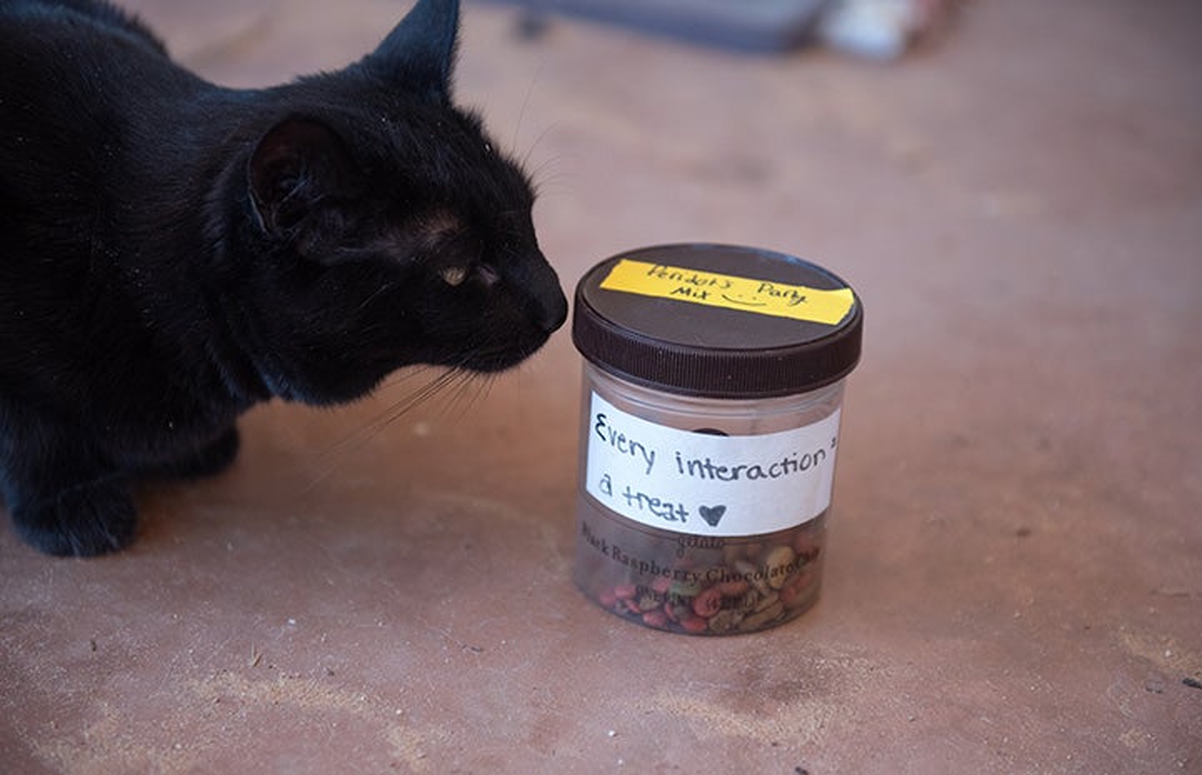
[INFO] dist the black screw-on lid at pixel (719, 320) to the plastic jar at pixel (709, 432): 3.7 centimetres
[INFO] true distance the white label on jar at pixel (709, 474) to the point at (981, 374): 23.6 centimetres
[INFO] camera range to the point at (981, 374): 82.7 centimetres
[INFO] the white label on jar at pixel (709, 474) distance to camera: 62.9 centimetres
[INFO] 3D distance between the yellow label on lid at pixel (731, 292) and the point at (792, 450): 5.9 centimetres
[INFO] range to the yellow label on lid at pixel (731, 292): 65.6 centimetres
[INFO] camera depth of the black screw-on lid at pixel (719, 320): 63.6 centimetres
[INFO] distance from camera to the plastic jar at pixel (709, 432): 62.7 centimetres
